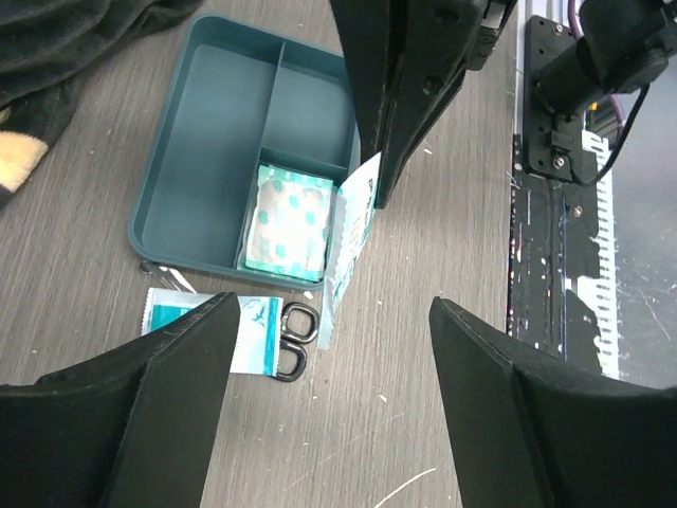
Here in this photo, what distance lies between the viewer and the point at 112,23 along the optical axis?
30.3 cm

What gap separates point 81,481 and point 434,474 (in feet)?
1.09

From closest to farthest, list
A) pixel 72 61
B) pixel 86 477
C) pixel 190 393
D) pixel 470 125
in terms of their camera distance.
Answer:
pixel 86 477 < pixel 190 393 < pixel 72 61 < pixel 470 125

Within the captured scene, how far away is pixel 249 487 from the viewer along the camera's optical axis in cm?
30.0

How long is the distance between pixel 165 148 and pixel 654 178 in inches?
20.87

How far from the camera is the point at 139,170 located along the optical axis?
327 millimetres

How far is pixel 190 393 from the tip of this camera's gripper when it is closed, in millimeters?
60

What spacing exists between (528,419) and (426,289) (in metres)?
0.30

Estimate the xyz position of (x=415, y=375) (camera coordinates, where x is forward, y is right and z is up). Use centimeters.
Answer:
(35.3, 6.5, -10.1)

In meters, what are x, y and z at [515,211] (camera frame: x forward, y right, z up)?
(0.419, 0.179, 0.045)

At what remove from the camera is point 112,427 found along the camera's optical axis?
2.64 inches

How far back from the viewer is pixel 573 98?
419mm

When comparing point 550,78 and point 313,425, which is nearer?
point 313,425

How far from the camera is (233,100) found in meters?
0.36

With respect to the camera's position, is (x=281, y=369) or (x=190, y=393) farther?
(x=281, y=369)

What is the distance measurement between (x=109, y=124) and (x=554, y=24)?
0.49 meters

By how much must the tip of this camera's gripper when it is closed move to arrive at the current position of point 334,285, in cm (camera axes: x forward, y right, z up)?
(1.0, 0.1, 0.6)

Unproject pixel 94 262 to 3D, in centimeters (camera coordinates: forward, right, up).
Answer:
(30.4, -18.0, -0.5)

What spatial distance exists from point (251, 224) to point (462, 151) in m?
0.23

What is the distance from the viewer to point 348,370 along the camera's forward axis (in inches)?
13.31

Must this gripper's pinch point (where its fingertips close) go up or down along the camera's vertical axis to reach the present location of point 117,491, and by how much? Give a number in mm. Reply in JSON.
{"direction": "down", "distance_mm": 25}

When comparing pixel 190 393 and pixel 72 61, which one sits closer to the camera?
pixel 190 393

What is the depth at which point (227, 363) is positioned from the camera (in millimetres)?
137

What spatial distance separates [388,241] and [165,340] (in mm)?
290

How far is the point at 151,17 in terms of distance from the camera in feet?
1.11

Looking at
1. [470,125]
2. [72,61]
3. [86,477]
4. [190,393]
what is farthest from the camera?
[470,125]

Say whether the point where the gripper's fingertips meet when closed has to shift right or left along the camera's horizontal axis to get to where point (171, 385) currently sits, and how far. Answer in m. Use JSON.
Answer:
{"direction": "left", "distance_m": 0.035}
